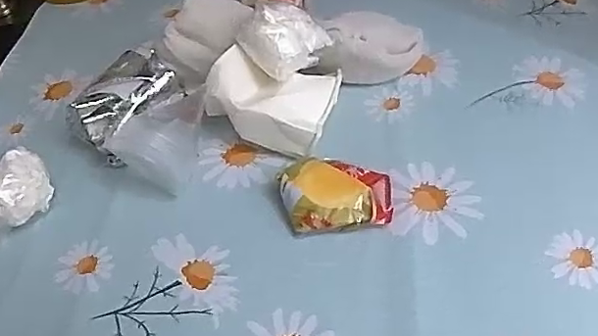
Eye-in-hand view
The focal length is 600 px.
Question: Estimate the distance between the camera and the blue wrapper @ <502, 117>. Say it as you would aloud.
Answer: not found

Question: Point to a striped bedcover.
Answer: no striped bedcover in view

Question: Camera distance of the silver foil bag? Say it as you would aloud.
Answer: forty-one centimetres

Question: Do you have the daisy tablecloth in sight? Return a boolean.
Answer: true

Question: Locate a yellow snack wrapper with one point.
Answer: <333, 199>

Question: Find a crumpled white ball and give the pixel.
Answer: <14, 186>

